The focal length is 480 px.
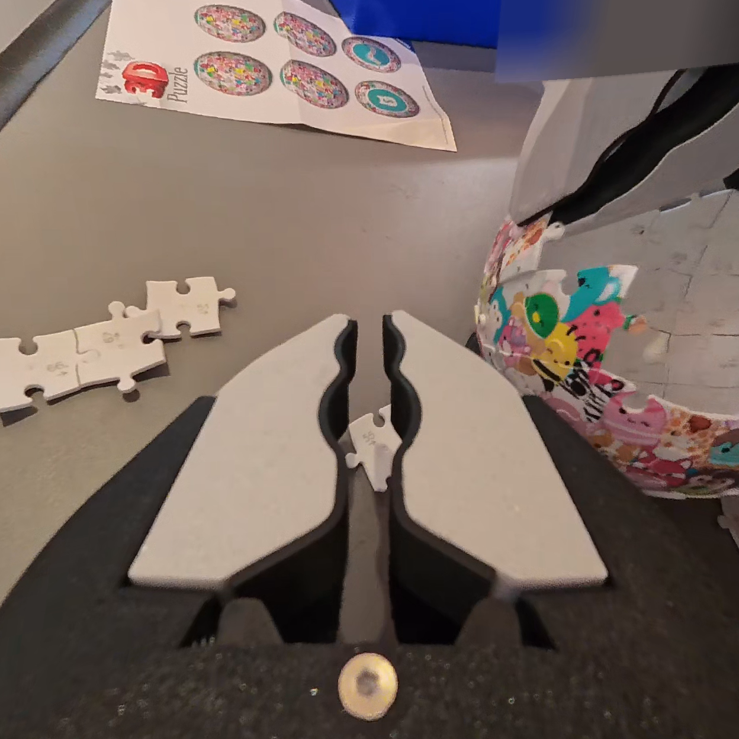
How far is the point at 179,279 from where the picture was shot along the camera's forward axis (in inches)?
7.95

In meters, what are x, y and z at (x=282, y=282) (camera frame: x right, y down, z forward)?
(-0.040, -0.041, 0.217)

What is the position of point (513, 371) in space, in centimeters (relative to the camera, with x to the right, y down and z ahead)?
(4.6, 0.0, 15.3)

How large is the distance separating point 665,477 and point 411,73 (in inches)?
13.10

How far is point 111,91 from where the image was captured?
0.25 meters

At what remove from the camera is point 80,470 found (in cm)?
15.6

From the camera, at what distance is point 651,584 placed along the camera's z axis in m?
0.06

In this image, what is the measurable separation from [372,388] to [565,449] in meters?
0.12

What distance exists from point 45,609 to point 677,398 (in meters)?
0.22

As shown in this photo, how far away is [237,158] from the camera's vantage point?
0.25 metres

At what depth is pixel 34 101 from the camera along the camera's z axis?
22.9 centimetres

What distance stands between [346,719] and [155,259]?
19.7 cm

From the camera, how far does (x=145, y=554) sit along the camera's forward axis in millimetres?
67

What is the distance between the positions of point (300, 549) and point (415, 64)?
1.281ft

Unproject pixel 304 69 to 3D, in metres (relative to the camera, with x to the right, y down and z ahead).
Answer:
(-0.042, -0.196, 0.304)

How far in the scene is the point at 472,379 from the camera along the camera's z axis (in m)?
0.10

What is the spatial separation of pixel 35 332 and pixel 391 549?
162mm

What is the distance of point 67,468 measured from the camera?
0.15 meters
